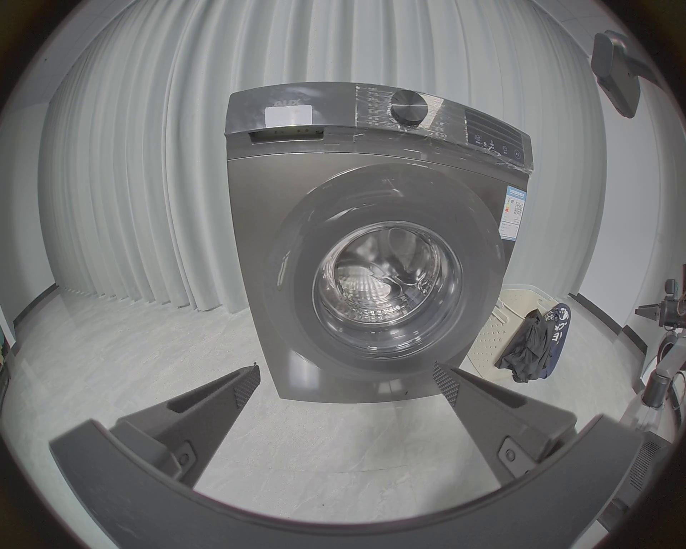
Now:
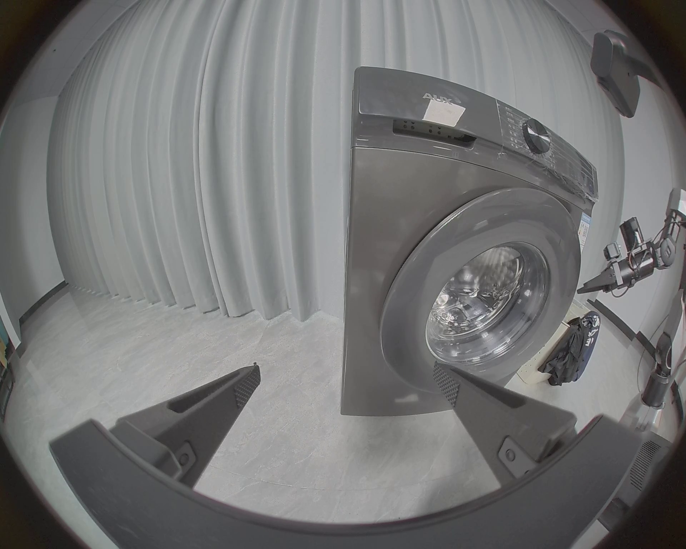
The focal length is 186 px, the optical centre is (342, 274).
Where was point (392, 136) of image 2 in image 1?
[252, 146]
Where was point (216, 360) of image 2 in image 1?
[183, 349]
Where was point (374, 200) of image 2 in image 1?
[246, 200]
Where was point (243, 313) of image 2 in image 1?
[211, 307]
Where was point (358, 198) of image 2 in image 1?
[234, 200]
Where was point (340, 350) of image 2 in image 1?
hidden
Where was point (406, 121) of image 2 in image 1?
[260, 132]
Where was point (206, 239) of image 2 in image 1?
[174, 240]
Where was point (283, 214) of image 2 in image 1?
hidden
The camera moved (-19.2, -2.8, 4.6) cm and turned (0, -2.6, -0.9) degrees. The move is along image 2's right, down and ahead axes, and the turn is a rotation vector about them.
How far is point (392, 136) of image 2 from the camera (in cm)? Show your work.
In image 1: (252, 146)
Lens distortion: too large to triangulate
Depth by eye ~ 20.1 cm
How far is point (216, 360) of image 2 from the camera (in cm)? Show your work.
In image 1: (183, 349)
Lens distortion: too large to triangulate
Depth by eye ~ 67.9 cm
